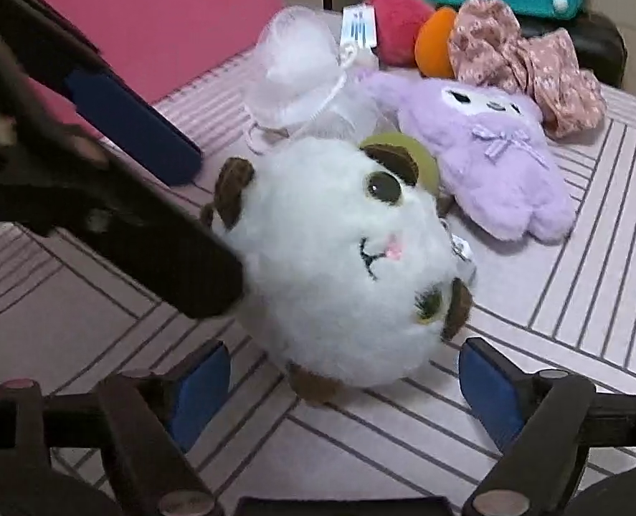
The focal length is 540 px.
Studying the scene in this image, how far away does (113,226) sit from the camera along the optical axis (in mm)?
93

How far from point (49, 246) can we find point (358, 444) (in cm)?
16.3

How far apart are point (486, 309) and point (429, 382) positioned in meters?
0.04

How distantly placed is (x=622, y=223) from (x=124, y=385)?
0.22m

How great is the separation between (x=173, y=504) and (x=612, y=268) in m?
0.20

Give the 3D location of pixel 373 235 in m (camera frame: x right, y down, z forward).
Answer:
(0.013, -0.005, 0.127)

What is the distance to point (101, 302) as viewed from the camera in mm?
197

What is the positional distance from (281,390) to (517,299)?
9.2cm

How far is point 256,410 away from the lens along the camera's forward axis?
0.528ft

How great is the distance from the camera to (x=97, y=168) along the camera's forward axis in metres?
0.08

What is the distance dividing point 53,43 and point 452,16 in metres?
0.24

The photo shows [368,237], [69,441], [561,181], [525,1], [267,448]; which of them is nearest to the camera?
[69,441]

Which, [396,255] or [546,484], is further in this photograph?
[396,255]

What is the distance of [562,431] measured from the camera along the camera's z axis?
7.8 cm

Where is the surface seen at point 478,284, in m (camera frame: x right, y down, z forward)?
(0.060, 0.010, 0.196)

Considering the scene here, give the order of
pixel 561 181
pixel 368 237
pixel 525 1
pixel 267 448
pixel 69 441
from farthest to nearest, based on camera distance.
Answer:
pixel 525 1 > pixel 561 181 > pixel 267 448 > pixel 368 237 > pixel 69 441

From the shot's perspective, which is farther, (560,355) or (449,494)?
(560,355)

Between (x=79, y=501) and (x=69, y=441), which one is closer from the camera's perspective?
(x=79, y=501)

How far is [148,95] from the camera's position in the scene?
310 mm

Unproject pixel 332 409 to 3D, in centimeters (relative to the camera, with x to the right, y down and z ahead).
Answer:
(0.4, 4.7, 16.1)

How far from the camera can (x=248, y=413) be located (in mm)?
160

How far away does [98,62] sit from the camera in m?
0.16

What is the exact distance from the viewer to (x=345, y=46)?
255mm
